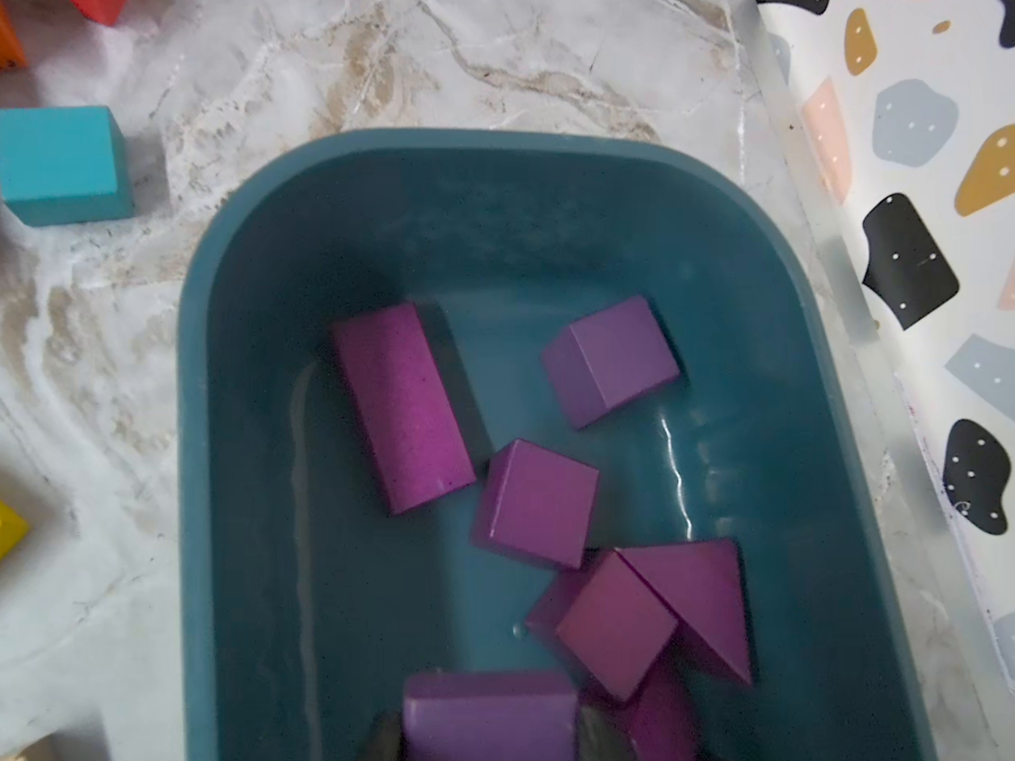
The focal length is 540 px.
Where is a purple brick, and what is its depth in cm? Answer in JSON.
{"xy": [381, 344], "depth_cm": 17.0}
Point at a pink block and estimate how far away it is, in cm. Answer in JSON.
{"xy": [537, 499], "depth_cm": 15.8}
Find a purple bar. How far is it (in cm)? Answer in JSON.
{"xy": [489, 725], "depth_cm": 8.7}
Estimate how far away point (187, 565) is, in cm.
10.2
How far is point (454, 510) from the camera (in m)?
0.180
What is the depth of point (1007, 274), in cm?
22.6
